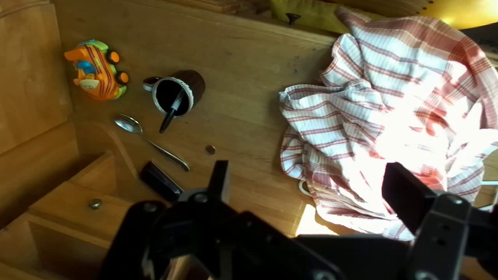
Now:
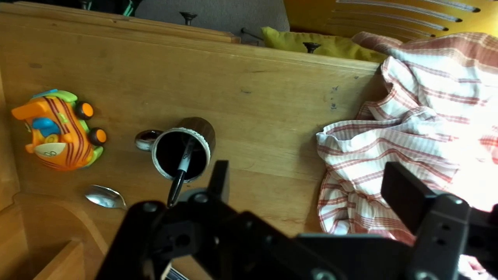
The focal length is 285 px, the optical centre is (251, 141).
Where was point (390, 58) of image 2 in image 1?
[344, 35]
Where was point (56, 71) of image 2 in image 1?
[94, 25]
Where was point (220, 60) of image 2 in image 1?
[209, 26]
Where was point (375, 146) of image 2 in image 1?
[322, 107]
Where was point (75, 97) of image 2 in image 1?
[107, 46]
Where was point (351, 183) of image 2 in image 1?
[300, 134]
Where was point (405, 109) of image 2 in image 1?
[345, 79]
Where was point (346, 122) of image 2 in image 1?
[303, 85]
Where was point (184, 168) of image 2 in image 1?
[175, 107]
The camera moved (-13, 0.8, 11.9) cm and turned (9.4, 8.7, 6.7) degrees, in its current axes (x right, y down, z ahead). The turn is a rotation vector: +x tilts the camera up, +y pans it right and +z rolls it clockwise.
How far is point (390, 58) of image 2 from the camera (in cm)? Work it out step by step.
In image 1: (344, 35)
Lens distortion: small
Corrected for the turn = (344, 35) rotated by (-9.4, -8.7, -6.7) degrees = (286, 81)
Shift in x = 286 - 390 = -104 px
Pixels from centre = 286 - 251 = 35 px
Depth = (focal length * move right - pixels from centre * move ahead) / shift = (285 * (-13) - 35 * 11.9) / (-104) = (-3705 - 416.5) / (-104) = -4121.5 / (-104) = 39.6 cm
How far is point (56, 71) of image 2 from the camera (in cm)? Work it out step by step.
In image 1: (94, 25)
Lens distortion: small
Corrected for the turn = (94, 25) rotated by (-9.4, -8.7, -6.7) degrees = (31, 90)
Shift in x = 31 - 56 = -25 px
Pixels from centre = 31 - 251 = -220 px
Depth = (focal length * move right - pixels from centre * move ahead) / shift = (285 * (-13) - (-220) * 11.9) / (-25) = (-3705 - (-2618)) / (-25) = -1087 / (-25) = 43.5 cm
